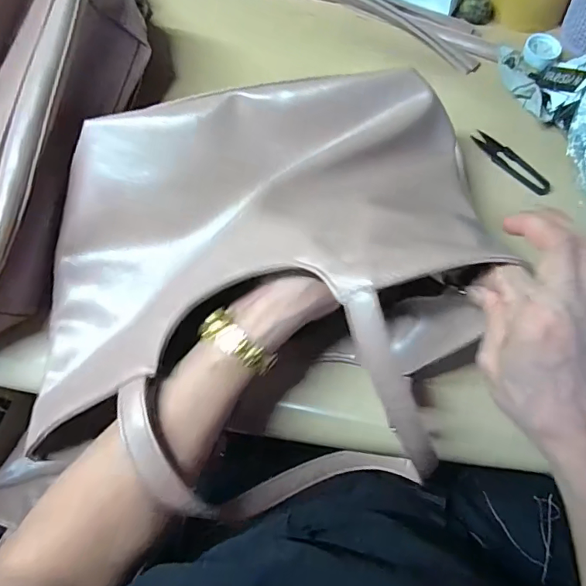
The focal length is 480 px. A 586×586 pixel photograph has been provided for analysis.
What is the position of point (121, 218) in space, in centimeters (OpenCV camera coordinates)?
(-14.1, -6.5, 43.1)

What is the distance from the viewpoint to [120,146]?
423mm

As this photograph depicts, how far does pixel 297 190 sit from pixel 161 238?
0.450 feet

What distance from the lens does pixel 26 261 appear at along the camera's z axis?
44.8cm

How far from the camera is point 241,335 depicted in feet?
1.088

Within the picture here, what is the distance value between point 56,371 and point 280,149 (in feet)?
0.833

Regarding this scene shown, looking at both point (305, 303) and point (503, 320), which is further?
point (305, 303)

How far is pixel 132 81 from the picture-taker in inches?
19.58

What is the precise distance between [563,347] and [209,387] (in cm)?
21.8

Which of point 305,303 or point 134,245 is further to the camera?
point 134,245

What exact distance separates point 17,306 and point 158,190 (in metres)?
0.150

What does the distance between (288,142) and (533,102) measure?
0.290 meters

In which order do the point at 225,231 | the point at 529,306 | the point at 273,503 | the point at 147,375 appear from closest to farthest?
the point at 529,306 → the point at 147,375 → the point at 225,231 → the point at 273,503

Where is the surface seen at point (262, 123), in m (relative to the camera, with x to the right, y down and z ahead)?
(-0.022, -0.142, 0.396)

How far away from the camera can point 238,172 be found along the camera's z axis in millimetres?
408

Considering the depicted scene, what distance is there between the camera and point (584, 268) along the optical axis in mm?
257

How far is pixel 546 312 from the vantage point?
25.0cm

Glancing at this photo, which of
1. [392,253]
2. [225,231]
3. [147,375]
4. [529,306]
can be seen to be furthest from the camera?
[225,231]

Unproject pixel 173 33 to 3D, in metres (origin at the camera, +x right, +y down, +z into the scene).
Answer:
(-0.136, -0.307, 0.573)

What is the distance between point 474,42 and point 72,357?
534mm

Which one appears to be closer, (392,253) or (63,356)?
(392,253)

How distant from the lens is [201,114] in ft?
1.359

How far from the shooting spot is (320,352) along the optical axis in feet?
1.307
